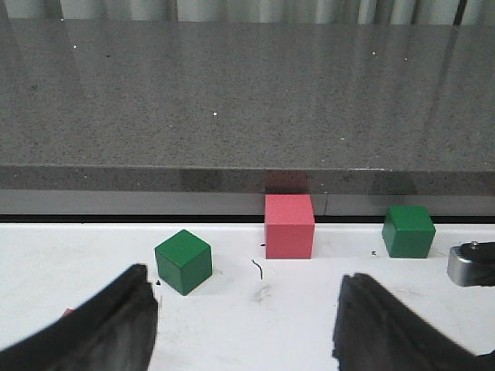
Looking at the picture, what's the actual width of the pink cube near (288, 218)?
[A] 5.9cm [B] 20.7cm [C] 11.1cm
A
